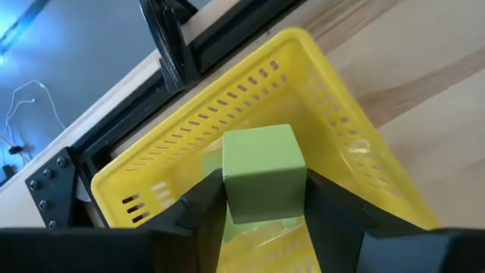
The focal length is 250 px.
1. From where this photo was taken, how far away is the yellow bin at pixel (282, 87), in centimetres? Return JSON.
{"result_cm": 16.1}
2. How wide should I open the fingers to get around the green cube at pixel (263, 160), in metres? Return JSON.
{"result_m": 0.030}
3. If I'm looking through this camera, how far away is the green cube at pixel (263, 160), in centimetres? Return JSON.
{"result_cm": 9.4}
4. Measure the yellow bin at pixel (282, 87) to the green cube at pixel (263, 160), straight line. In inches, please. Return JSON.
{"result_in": 3.2}
